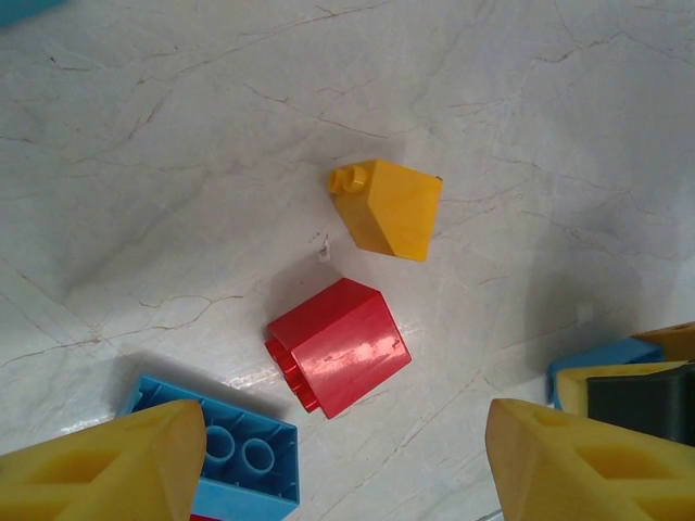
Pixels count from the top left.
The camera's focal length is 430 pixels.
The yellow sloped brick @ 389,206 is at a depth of 149mm.
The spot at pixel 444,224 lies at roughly 197mm from the camera.
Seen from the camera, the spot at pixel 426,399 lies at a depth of 205mm.
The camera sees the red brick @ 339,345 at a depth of 148mm.
